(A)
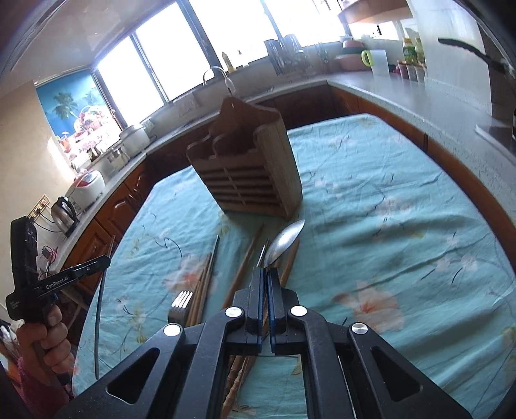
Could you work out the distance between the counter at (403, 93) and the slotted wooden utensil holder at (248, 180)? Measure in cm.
60.1 centimeters
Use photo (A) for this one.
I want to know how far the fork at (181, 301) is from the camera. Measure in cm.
25.1 centimeters
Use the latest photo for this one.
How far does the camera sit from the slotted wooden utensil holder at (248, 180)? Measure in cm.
27.0 centimeters
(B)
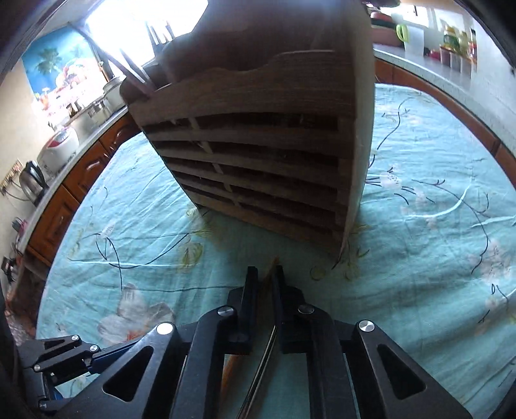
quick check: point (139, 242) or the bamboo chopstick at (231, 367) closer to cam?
the bamboo chopstick at (231, 367)
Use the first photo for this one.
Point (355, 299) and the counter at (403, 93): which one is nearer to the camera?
point (355, 299)
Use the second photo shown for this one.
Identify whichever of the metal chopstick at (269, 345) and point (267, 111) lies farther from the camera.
the metal chopstick at (269, 345)
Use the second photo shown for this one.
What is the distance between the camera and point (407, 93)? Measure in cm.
24.5 centimeters
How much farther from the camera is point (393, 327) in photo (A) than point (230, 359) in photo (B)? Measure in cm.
3.6 centimeters
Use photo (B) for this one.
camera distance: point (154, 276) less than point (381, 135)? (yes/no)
yes
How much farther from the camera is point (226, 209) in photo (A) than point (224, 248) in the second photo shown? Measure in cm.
20.4 centimeters
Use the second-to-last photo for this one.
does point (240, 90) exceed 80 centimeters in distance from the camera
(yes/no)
yes
